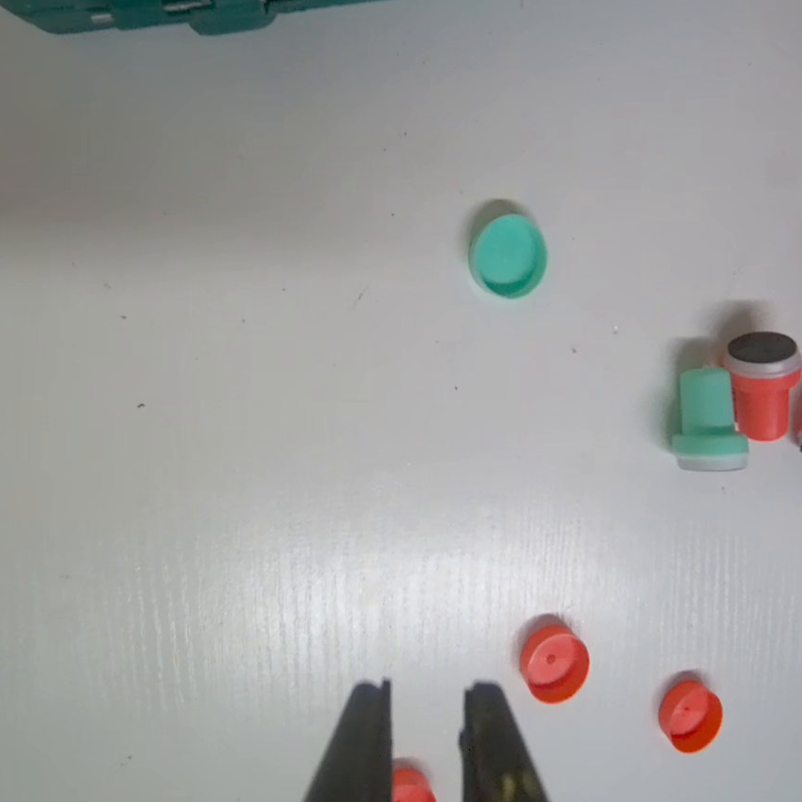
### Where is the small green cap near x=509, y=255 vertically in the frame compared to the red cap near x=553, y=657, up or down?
up

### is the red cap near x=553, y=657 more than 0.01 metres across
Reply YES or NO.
YES

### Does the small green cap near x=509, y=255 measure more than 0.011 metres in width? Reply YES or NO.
YES

